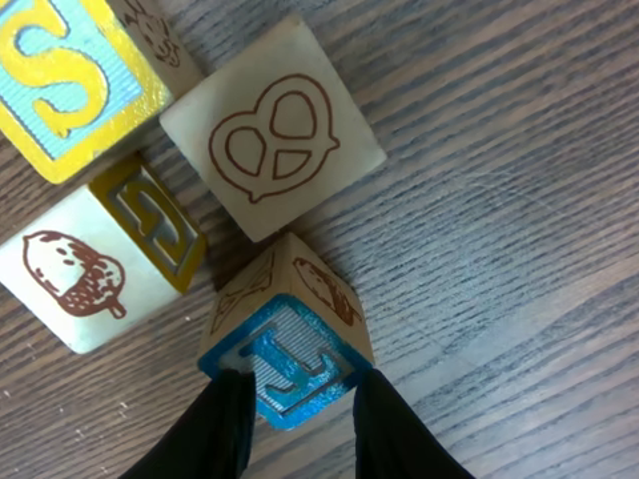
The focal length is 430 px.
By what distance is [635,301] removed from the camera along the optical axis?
127mm

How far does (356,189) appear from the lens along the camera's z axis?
0.364ft

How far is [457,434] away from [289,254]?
9.2 cm

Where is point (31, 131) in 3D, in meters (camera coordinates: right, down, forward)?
(-0.051, -0.019, 0.073)

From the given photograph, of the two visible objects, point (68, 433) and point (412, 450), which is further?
point (68, 433)

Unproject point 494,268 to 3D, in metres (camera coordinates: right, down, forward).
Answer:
(0.048, 0.008, 0.121)

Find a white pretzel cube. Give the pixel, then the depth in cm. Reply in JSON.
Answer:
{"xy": [276, 147], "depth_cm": 7.6}

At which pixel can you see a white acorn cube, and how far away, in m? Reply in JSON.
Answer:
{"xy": [73, 272], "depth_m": 0.084}

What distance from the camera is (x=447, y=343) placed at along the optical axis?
13.2cm

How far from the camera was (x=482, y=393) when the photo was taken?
140 millimetres

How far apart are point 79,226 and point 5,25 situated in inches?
1.40

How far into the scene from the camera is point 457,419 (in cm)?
14.4

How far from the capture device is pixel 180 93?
0.248 ft

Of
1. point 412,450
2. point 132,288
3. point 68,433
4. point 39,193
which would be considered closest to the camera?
point 412,450

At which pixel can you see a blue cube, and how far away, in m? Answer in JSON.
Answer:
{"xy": [288, 353], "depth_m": 0.093}

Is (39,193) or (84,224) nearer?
(84,224)

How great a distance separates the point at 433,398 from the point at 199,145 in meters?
0.11

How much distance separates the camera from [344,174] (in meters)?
0.08

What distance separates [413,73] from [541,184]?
43 millimetres

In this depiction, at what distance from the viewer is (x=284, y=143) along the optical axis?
7.5 centimetres
